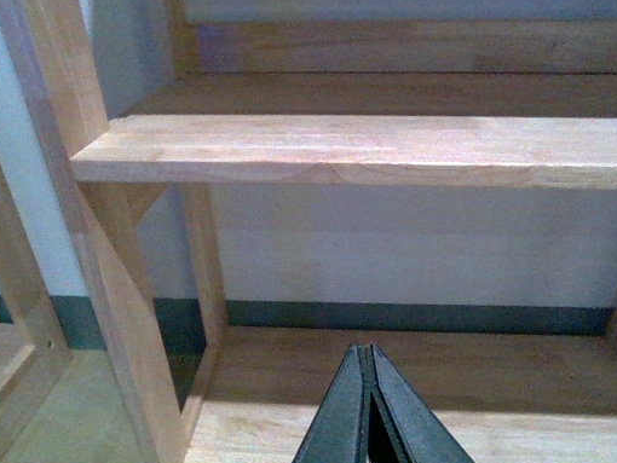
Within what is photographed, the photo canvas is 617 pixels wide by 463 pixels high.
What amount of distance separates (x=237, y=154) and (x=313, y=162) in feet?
0.182

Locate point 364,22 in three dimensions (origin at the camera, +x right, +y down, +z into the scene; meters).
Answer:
(0.063, -0.232, 0.542)

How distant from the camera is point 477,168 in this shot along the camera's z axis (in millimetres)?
313

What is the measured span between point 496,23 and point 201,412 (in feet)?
1.975

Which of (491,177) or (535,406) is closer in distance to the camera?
(491,177)

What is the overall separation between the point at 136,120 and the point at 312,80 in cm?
20.4

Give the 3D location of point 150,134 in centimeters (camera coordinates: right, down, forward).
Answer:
(-12.1, -7.4, 37.6)

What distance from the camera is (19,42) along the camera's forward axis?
0.988 ft

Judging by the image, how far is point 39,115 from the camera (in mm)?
322

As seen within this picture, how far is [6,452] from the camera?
26.88 inches

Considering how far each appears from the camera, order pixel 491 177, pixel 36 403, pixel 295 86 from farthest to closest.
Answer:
pixel 36 403
pixel 295 86
pixel 491 177

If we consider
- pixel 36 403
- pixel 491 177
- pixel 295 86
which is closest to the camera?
pixel 491 177

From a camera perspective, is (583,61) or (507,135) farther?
(583,61)

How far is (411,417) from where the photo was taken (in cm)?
7.3

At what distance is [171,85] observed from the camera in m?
0.523

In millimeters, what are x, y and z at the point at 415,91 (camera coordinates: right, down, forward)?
(107, -140, 484)

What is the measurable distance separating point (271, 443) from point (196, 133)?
0.411 metres

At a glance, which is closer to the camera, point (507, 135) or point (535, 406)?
point (507, 135)

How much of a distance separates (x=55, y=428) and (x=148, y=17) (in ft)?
1.945

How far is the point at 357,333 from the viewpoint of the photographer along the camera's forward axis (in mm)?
765

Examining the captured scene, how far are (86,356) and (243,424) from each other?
0.363m

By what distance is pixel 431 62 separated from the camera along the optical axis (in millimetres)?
552

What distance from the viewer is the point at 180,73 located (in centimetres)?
55.9
